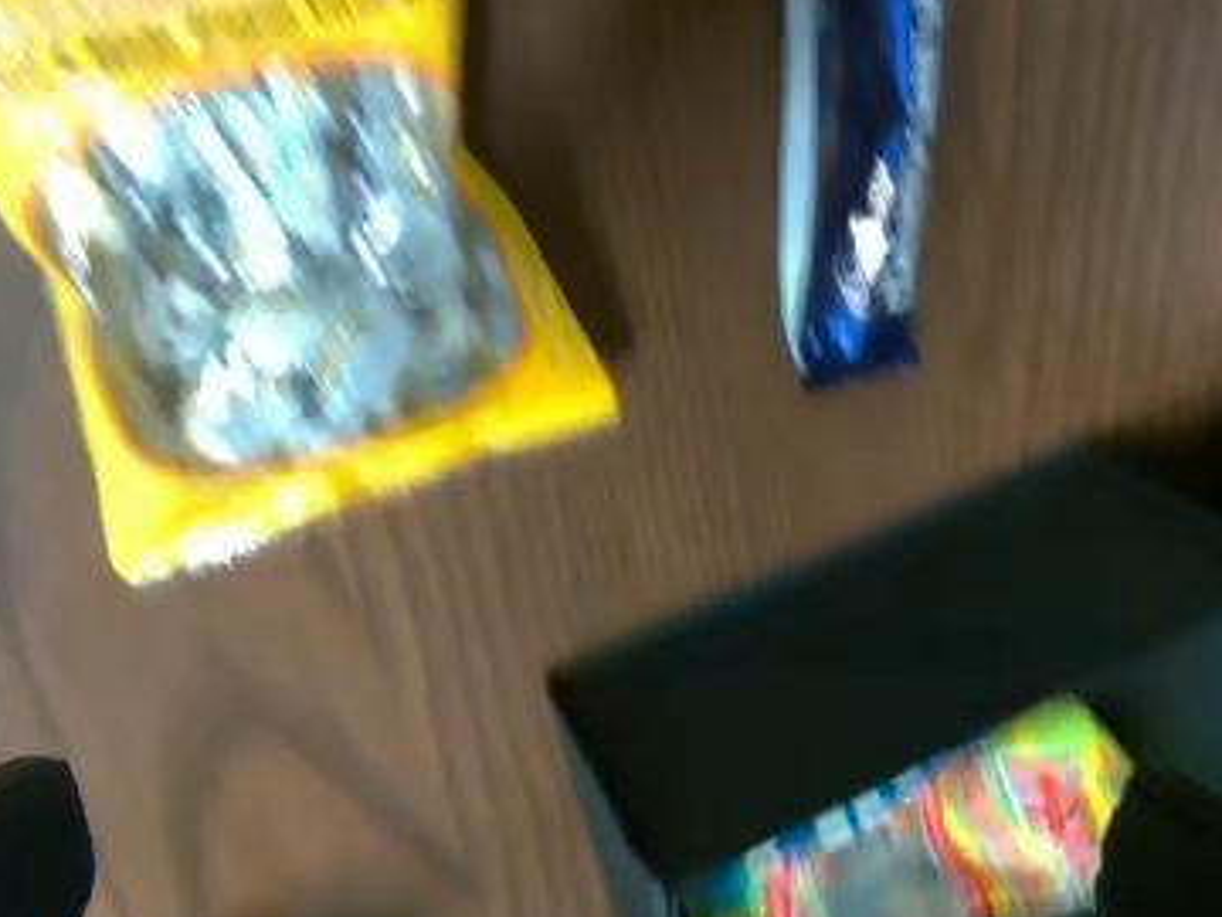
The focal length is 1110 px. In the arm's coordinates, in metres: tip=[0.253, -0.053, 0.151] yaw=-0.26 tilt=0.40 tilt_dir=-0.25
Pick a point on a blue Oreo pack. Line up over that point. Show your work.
Blue Oreo pack: pixel (836, 154)
Going straight down, the gripper lands at: (308, 326)
Offset right in the picture ~ 0.123 m
Offset up in the picture ~ 0.019 m
Picture right, in the arm's axes = (cos(yaw), sin(yaw)) = (cos(-0.26), sin(-0.26)) = (0.966, -0.257)
Picture up, in the arm's axes = (-sin(yaw), cos(yaw)) = (0.257, 0.966)
Move = offset right * picture right + offset up * picture up = 0.123 * (0.966, -0.257) + 0.019 * (0.257, 0.966) = (0.124, -0.013) m
Goal = tip + move = (0.253, -0.053) + (0.124, -0.013) = (0.377, -0.066) m
Distance to move = sqrt(0.124**2 + (-0.013)**2) = 0.125 m
Lined up already (within 0.02 m)? 0.125 >= 0.02, so no
